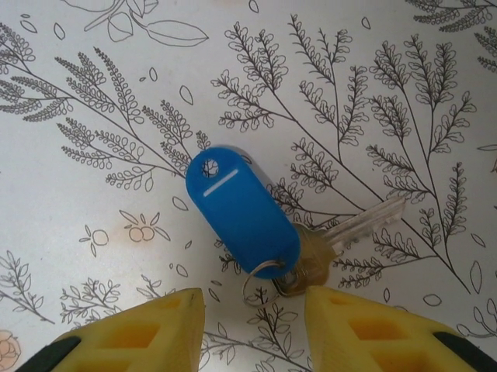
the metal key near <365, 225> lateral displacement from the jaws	Right: 1.5 inches.
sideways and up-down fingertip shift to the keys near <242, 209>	Left: 0.1 inches; up: 0.9 inches.
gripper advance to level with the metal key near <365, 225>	0.7 inches.
